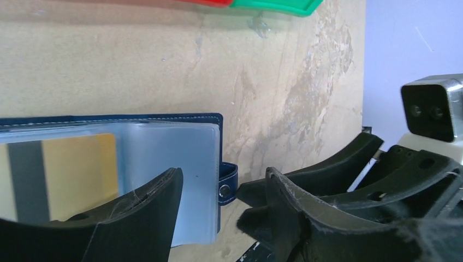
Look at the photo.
In the camera view, which horizontal direction from the gripper is the gold credit card at column 58, row 172 in?
=> left
Quick check: is the hand left or right of the wallet at column 79, row 159 in the frame?
=> right
